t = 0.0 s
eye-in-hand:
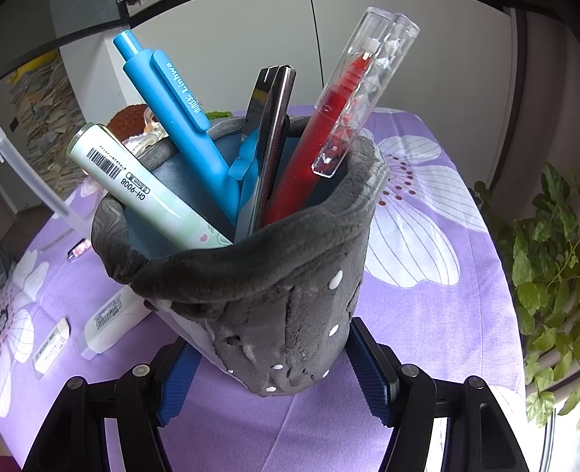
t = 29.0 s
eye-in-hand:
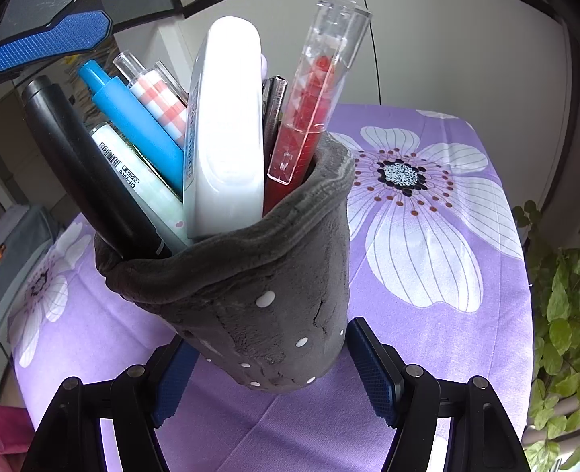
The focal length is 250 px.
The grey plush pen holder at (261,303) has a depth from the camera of 5 cm.
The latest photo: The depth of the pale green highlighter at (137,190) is 6 cm.
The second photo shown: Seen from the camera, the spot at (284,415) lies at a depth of 10 cm.
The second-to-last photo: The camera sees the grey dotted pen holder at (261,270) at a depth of 4 cm.
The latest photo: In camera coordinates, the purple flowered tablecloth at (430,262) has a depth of 14 cm.
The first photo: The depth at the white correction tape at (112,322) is 12 cm.
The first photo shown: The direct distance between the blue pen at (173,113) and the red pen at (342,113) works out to 5 cm.
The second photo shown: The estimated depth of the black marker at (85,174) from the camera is 4 cm.
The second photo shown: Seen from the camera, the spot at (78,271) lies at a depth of 21 cm.
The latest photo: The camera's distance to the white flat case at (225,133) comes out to 5 cm.
